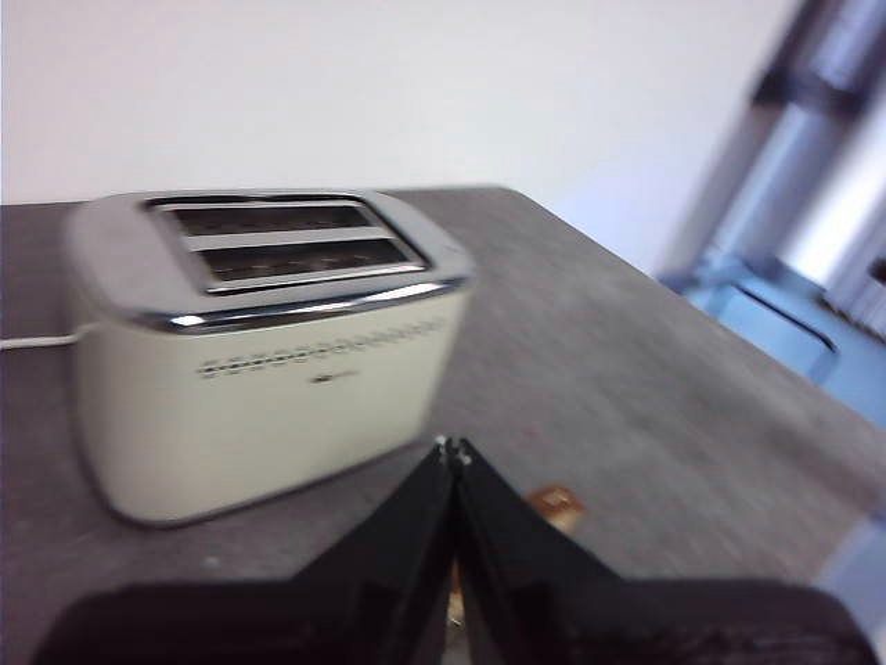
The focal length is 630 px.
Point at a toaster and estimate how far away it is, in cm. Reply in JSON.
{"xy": [266, 331], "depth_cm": 35.2}
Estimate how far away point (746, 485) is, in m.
0.63
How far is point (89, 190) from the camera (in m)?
0.74
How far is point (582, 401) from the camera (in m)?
0.67
